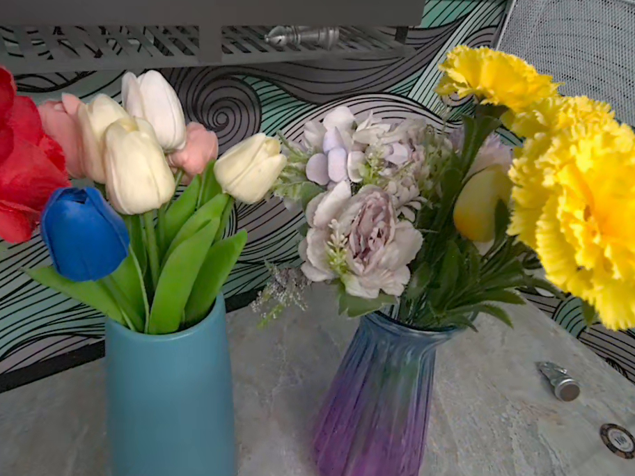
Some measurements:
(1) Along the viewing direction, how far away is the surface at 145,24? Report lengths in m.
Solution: around 0.276 metres
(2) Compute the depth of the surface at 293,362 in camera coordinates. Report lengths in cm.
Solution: around 55.8 centimetres
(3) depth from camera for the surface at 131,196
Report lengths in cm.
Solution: around 23.2 centimetres
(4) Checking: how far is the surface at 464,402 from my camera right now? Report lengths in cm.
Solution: around 53.9 centimetres
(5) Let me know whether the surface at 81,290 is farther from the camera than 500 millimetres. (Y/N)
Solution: N
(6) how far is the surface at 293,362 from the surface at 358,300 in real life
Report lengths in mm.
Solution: around 317 millimetres
